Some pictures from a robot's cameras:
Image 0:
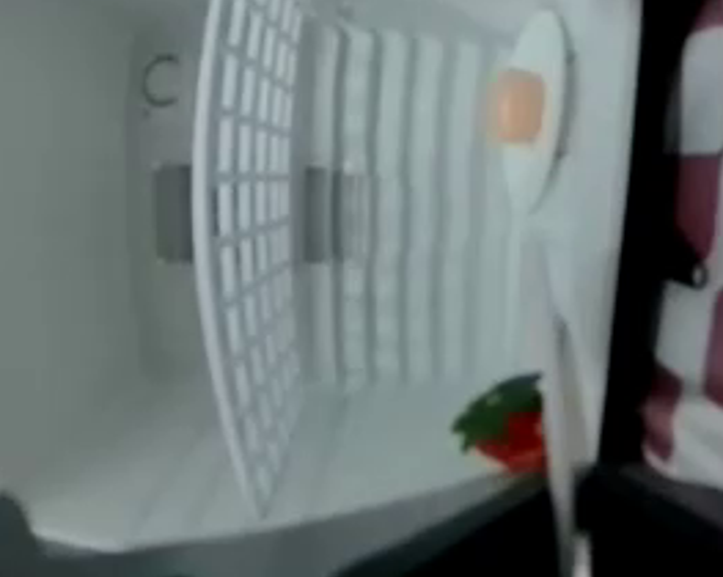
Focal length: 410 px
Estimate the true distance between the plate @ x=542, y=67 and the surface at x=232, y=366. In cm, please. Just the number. 28
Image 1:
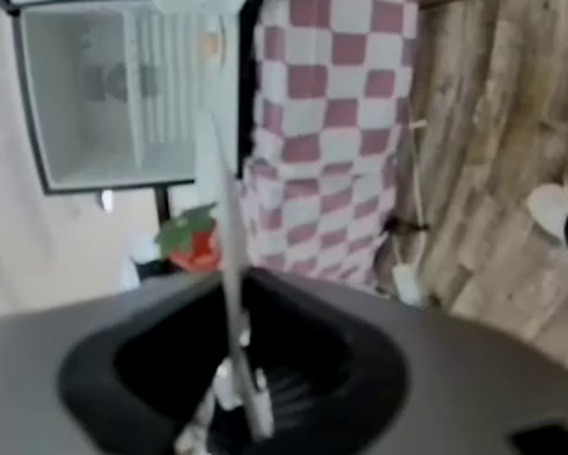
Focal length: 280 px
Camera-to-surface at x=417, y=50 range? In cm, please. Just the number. 87
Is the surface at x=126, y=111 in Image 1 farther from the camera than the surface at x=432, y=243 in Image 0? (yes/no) yes
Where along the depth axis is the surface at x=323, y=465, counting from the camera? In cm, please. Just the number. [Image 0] 32
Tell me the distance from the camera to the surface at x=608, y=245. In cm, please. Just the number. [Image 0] 18
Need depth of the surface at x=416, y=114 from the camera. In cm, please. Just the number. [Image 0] 37
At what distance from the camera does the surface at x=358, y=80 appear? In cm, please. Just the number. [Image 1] 48
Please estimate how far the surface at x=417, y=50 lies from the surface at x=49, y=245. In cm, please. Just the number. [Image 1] 518
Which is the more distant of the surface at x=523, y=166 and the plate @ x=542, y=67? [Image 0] surface at x=523, y=166
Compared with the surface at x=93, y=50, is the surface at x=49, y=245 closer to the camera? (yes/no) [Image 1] no
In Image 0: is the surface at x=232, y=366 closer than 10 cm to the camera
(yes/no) no
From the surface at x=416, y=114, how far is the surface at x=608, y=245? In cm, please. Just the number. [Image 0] 24
